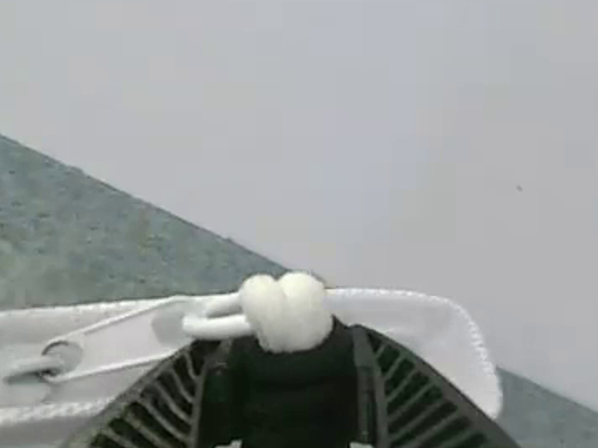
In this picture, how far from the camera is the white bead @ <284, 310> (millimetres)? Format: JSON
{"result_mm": 127}
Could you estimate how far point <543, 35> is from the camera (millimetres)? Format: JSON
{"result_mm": 446}
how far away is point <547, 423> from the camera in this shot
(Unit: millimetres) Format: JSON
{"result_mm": 511}
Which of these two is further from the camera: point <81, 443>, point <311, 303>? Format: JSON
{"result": "point <311, 303>"}
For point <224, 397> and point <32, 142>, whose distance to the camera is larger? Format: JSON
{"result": "point <32, 142>"}
